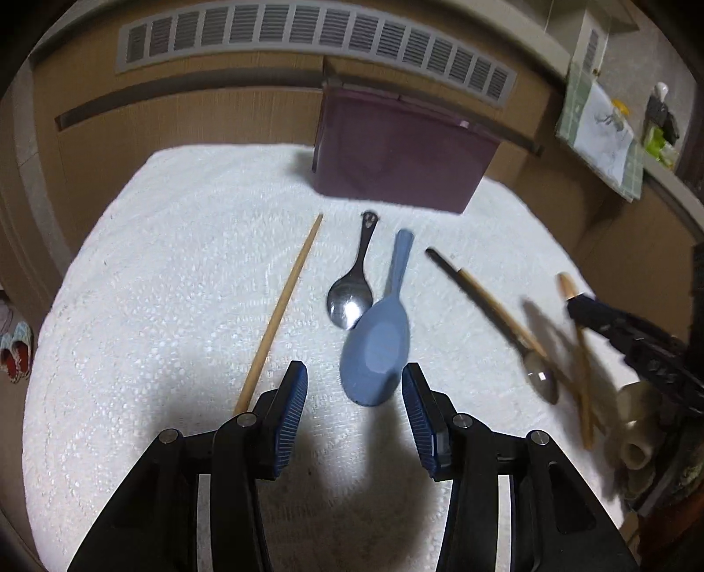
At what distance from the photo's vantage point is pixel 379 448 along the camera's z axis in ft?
0.38

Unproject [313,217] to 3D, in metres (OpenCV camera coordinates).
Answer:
(-0.034, -0.069, 0.224)

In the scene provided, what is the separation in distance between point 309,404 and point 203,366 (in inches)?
2.32

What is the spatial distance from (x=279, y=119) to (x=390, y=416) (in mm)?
366

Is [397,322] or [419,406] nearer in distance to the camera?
[419,406]

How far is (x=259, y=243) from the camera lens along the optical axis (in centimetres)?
19.0

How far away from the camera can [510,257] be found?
0.26 metres

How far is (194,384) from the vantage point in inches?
4.54

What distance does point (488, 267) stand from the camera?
0.24m

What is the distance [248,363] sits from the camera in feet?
0.43

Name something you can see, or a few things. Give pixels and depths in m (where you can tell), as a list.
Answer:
- purple organizer box (396, 158): 0.228 m
- grey vent grille (307, 40)
- blue rice paddle (378, 339): 0.141 m
- green checked paper (602, 132)
- wooden chopstick (283, 302): 0.161 m
- metal spoon (352, 290): 0.172 m

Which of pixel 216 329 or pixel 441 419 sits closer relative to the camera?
pixel 441 419

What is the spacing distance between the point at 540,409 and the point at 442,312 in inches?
4.13

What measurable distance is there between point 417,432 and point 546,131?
584 mm

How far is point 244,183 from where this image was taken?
24.2 centimetres

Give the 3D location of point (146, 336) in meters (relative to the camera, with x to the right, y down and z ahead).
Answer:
(-0.120, 0.022, 0.122)

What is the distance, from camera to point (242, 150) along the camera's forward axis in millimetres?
295

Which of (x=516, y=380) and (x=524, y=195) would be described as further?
(x=524, y=195)
